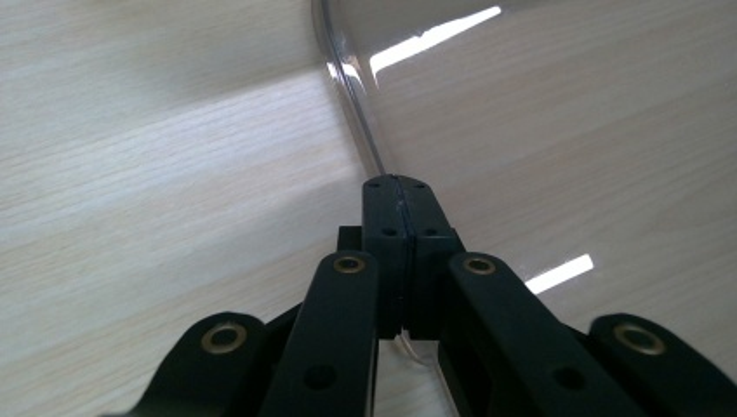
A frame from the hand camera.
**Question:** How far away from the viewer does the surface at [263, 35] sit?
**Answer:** Roughly 12.3 centimeters

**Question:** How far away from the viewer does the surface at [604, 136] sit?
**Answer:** Roughly 13.3 centimeters

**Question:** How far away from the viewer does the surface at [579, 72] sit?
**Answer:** Roughly 13.5 centimeters

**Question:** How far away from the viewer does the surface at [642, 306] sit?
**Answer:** Roughly 12.7 centimeters

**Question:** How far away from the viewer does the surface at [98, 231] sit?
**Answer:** Roughly 10.9 centimeters

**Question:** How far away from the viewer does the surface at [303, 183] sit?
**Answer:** Roughly 11.8 centimeters

